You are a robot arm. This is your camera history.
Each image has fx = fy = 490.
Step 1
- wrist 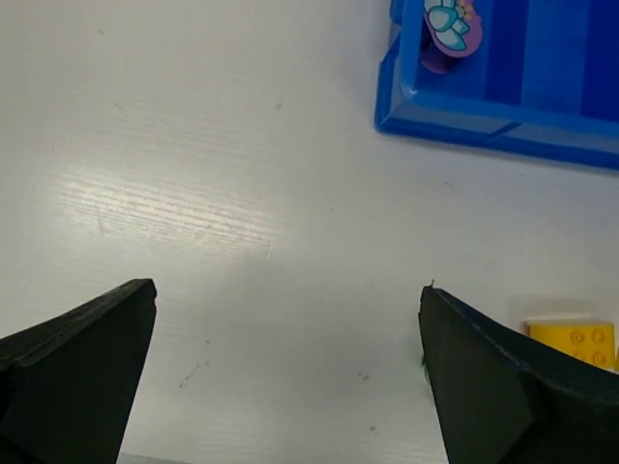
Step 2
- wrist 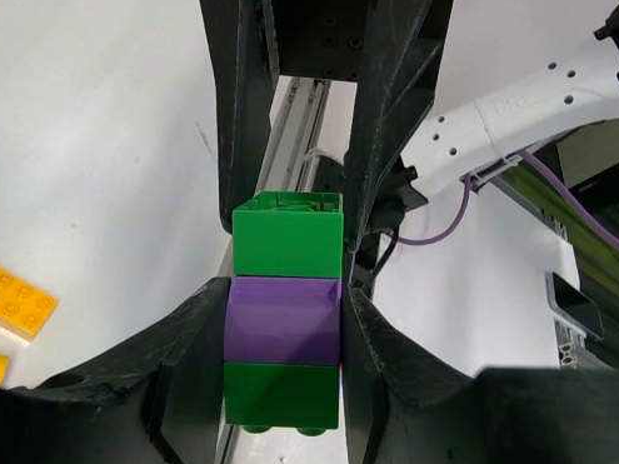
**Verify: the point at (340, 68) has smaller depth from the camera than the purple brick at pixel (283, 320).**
No.

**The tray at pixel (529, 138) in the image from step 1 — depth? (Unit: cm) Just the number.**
35.3

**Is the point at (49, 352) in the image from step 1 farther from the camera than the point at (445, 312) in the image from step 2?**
No.

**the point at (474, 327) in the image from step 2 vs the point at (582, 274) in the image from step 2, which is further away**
point at (582, 274) in the image from step 2

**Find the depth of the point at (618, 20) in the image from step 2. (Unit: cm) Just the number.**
39.3

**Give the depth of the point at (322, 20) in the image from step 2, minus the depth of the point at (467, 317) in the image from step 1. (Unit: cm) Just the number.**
6.4

